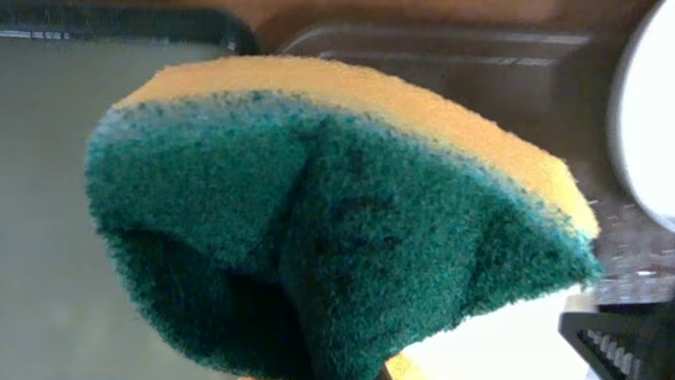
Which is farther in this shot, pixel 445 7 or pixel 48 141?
pixel 445 7

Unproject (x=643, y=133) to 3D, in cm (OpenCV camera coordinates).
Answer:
(21.1, -3.9, 29.6)

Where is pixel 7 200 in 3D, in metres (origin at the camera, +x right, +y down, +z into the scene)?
(-0.183, 0.006, 0.240)

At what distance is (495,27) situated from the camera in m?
0.29

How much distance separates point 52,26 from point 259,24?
11.0cm

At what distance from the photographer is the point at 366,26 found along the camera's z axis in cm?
27.3

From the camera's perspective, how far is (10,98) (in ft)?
0.79

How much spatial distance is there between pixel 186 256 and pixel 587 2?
0.33 metres

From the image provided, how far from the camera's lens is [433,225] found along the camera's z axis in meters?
0.06

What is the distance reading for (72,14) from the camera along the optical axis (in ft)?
0.74

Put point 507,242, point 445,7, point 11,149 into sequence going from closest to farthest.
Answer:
point 507,242 → point 11,149 → point 445,7

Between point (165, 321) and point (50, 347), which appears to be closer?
point (165, 321)

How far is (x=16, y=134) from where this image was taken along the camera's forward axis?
241 mm

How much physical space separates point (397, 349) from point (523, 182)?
3.3 cm

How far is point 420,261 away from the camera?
0.06 meters

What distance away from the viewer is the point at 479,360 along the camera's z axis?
289 mm

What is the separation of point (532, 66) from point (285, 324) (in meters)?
0.28

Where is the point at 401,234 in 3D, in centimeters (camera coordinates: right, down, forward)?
(0.9, 0.6, 6.0)

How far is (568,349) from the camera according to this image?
295 mm

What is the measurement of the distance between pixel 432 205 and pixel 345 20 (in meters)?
0.24

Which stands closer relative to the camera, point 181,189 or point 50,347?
point 181,189

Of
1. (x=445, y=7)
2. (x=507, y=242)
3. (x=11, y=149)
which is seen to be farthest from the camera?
(x=445, y=7)

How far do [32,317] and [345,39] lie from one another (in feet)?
0.80
